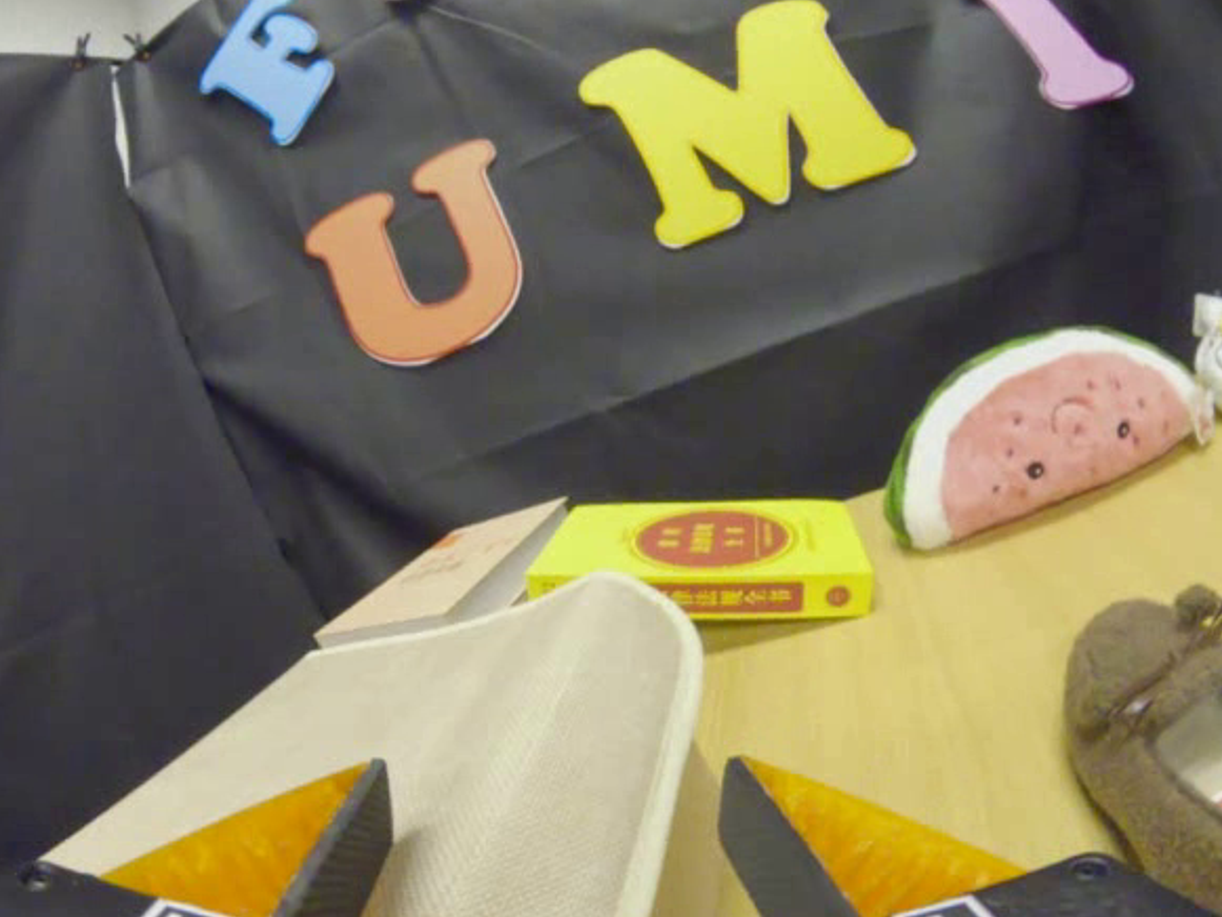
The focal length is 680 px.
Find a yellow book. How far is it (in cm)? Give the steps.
Position in the image: (756, 562)
Opposite edges: (535, 560), (869, 560)
Size in pixels = 869 - 535 = 334 px
Real size: about 26.2 cm
Depth = focal length * real size / size in pixels = 680 * 26.2 / 334 = 53.3 cm
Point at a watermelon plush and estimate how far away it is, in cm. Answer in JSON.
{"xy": [1065, 409], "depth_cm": 43.8}
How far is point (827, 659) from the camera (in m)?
0.420
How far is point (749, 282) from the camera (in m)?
0.790
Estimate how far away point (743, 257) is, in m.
0.785
